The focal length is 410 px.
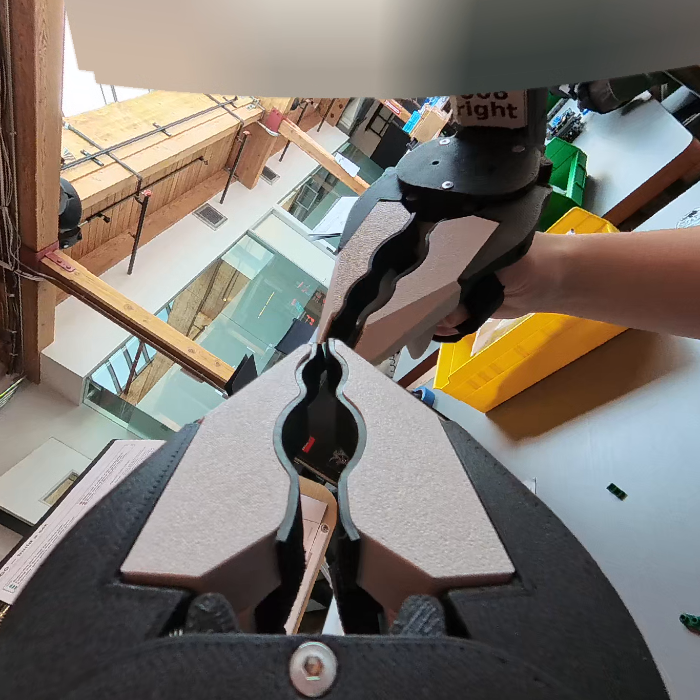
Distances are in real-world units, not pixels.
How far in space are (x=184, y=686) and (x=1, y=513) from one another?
16.637ft

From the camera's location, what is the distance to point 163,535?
0.066m

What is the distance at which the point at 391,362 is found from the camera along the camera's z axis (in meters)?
1.703

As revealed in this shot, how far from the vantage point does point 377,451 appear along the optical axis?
0.285 ft

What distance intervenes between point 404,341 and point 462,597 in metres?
0.127

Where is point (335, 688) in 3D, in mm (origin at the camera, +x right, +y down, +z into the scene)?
(-2, 40, 46)

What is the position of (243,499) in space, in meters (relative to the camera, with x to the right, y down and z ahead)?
(-0.020, 0.028, 0.074)

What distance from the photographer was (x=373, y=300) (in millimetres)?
210

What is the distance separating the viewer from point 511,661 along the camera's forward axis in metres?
0.049

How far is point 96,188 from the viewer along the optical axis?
3920 millimetres

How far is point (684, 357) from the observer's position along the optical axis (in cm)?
46.3

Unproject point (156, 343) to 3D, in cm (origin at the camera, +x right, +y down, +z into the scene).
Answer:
(-164.2, -4.9, 337.6)

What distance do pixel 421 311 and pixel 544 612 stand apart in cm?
13.1

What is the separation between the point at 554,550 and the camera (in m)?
0.067

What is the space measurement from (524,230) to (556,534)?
152 millimetres

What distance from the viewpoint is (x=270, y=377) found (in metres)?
0.111
